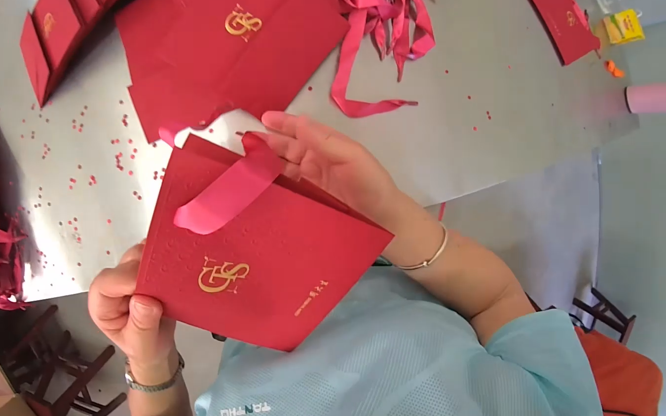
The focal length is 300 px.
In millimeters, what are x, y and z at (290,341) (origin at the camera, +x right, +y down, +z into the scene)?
(-32, 110, 231)

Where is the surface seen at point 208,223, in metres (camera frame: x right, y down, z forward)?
(-0.061, 0.008, 0.140)

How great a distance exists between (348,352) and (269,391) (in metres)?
0.070

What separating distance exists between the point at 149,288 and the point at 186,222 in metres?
0.059

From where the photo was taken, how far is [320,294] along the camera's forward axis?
20.9 centimetres

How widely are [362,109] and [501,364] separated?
0.274 metres

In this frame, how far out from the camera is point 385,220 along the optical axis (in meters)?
0.252

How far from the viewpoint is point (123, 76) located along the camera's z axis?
26.0 cm

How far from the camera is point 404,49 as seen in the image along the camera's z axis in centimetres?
30.5

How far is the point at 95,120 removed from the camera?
0.853 feet

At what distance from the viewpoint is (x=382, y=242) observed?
19.3 centimetres

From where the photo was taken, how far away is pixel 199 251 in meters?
0.159

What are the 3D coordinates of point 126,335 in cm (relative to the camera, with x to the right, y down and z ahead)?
(-14.2, 9.3, 16.3)

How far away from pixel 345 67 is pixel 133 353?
1.070 feet

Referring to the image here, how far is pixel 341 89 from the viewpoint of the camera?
0.988 feet

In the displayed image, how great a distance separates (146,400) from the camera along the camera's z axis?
9.05 inches
